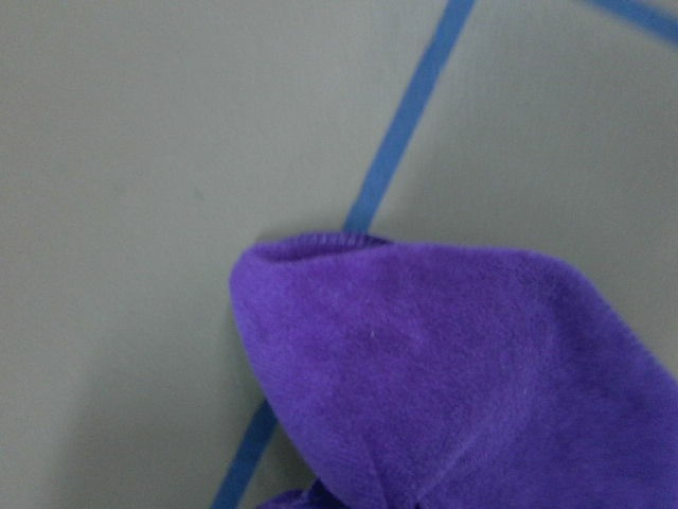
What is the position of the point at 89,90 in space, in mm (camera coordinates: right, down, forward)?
(-118, -77, 231)

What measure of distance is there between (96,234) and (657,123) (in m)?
0.265

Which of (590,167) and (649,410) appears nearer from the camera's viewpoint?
(649,410)

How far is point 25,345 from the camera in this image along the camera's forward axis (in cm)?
22.6

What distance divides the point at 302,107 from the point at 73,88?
10.9 centimetres

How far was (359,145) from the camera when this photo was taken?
0.228 m

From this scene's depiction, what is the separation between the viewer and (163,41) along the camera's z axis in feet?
0.759

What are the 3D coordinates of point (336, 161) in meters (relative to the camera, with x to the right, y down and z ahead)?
(-0.002, -0.042, 0.228)

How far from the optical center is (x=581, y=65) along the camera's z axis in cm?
22.8

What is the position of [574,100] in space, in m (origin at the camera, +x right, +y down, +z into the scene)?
(0.109, -0.071, 0.228)

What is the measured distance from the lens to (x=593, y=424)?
0.204m

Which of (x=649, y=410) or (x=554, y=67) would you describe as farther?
(x=554, y=67)

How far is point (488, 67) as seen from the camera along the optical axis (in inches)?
9.01

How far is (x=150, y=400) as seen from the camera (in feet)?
0.734

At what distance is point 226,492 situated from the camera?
0.220 m

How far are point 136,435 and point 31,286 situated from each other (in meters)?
0.084

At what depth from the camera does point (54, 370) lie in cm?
22.5

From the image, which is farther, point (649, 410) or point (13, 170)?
point (13, 170)

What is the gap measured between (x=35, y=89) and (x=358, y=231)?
0.549 feet

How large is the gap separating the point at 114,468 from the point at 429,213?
0.607 feet
